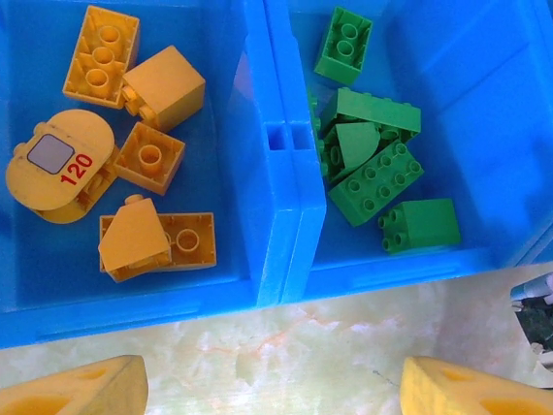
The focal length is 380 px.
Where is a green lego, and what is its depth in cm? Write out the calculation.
Pixel: (375, 178)
Edge pixels: (341, 212), (412, 157)
Size in the image = √((412 - 341)² + (212 - 157)²) = 90 px
Actual size ≈ 6.6 cm
Distance = focal length × actual size / size in the image = 380 × 6.6 / 90 = 27.9 cm
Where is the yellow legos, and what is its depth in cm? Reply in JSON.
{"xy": [149, 158], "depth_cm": 23.6}
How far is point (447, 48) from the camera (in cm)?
25.4
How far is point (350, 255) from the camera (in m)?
0.27
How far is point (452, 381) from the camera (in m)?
0.08
